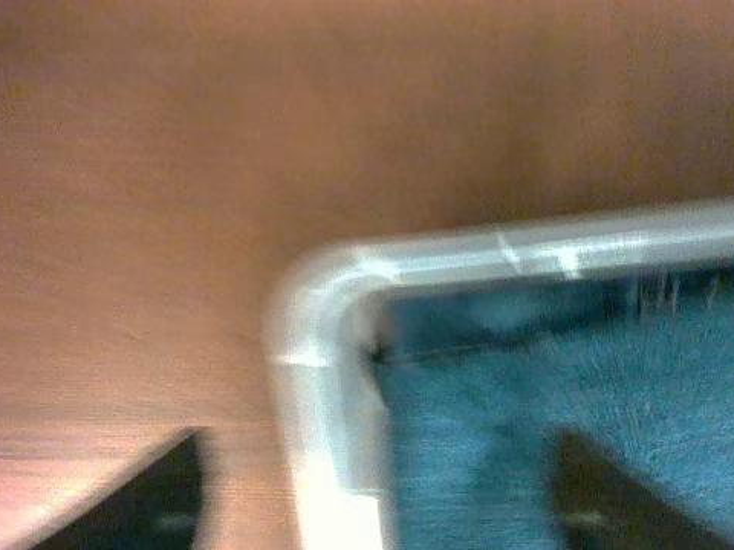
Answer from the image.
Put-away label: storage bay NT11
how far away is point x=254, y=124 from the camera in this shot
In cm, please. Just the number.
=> 28.8
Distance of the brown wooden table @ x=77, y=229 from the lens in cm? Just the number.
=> 29.6
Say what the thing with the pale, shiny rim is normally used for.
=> It looks like a container, which is normally used for holding or storing things.
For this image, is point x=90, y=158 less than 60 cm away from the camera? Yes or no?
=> Yes.
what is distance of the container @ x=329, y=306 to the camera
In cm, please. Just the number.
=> 29.0
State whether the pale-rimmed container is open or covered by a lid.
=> It appears to be open, with its blue interior in view.
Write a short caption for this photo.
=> Blurry corner of a pale-rimmed container on a brown surface
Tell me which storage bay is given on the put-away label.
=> The label gives storage bay NT11.
